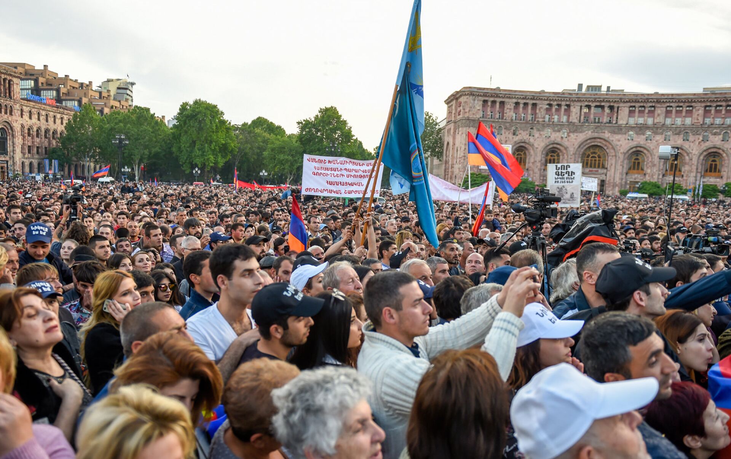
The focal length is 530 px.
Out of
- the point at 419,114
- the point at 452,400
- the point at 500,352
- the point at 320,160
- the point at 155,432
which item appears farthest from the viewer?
the point at 320,160

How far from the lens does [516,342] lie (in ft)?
8.77

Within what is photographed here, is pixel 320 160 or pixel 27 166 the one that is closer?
pixel 320 160

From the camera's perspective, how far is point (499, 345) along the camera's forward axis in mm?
2592

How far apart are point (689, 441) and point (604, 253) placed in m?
1.78

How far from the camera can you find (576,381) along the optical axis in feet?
5.87

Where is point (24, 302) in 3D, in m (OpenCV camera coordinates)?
(-1.85, 0.40, 2.87)

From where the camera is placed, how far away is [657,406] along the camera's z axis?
2.59 meters

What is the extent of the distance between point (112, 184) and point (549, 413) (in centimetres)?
6148

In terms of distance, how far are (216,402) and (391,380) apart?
2.71 feet

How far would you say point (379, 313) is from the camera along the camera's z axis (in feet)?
9.64

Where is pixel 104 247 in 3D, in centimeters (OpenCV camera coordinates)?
(-354, 25, 716)

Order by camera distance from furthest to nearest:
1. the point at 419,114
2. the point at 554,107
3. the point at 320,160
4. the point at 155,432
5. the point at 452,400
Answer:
1. the point at 554,107
2. the point at 320,160
3. the point at 419,114
4. the point at 452,400
5. the point at 155,432

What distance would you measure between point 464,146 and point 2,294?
65932 millimetres

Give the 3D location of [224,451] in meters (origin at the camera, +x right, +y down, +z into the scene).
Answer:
(-0.61, 0.97, 2.30)

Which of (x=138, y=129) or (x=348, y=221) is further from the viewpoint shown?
(x=138, y=129)

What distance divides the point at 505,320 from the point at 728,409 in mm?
1347

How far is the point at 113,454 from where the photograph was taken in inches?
64.7

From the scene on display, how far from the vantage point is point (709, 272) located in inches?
219

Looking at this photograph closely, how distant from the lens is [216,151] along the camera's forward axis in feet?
247

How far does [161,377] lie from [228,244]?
74.3 inches

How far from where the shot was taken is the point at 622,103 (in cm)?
6912

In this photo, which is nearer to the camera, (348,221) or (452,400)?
(452,400)
